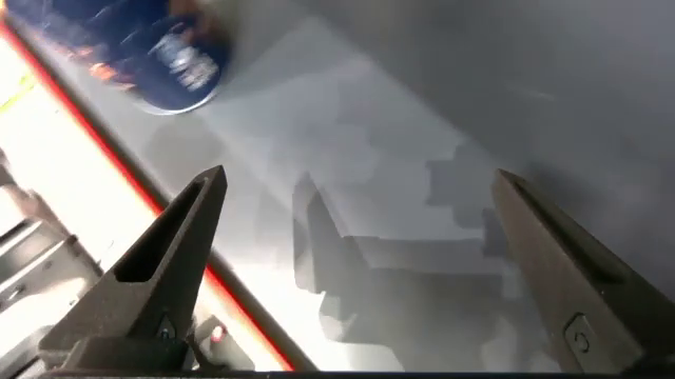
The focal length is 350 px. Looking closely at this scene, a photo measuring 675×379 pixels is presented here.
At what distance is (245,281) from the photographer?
0.193 m

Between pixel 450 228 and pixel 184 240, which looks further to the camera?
pixel 450 228

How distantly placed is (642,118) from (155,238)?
241 mm

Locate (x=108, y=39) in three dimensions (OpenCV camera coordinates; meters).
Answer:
(-0.088, -0.058, 0.133)

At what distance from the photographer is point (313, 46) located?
0.223 metres

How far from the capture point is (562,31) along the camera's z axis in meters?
0.204

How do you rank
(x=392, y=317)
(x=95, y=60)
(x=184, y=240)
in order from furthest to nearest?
(x=392, y=317)
(x=95, y=60)
(x=184, y=240)

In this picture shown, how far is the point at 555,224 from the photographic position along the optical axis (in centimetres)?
9.4

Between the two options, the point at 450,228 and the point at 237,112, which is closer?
the point at 450,228

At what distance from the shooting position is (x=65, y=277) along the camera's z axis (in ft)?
1.139

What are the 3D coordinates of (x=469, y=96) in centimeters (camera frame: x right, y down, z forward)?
(7.9, -5.5, 20.2)

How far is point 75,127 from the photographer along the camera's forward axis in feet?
0.755

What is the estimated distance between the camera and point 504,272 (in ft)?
0.584

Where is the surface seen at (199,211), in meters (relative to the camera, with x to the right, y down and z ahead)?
(-0.039, 0.006, 0.100)

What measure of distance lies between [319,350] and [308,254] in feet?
0.164

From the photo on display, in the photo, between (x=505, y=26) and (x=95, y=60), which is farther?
(x=505, y=26)

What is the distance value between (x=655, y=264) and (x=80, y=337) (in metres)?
0.233

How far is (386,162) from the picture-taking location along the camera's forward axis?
0.199m

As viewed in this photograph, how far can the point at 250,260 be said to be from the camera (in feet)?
0.642

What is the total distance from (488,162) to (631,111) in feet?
0.272

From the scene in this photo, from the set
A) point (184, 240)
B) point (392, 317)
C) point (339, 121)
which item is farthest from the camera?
point (339, 121)

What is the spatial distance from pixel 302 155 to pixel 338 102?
40 millimetres
